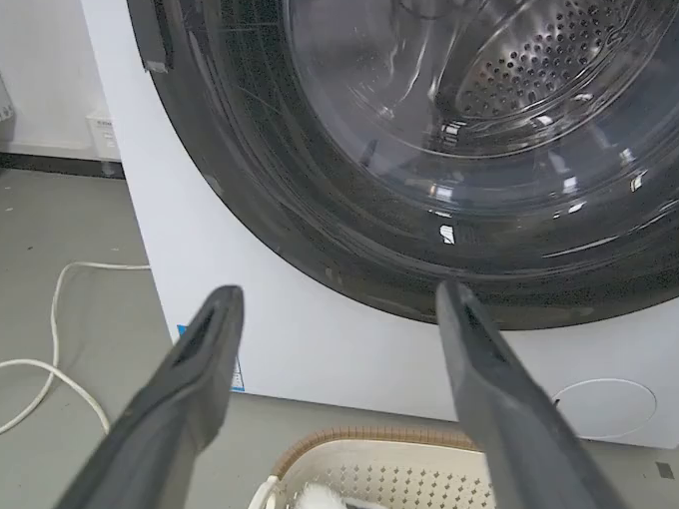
The range from the camera to point (127, 113) is 40 centimeters.
From where the picture was taken, point (650, 199) is about 34 centimeters away.
Looking at point (647, 18) and point (208, 247), what sits nearer the lens is point (647, 18).
The distance from the camera to point (414, 487) comes out to 46 centimeters.
Point (325, 212) appears at a camera distance of 39 centimeters.
The z-distance from the camera to point (322, 401) is 59 centimeters.
The 3D distance between point (647, 18) and point (322, 401) comes to 50 centimeters.
Between point (325, 212) and point (650, 199), the distance is 24 centimeters.
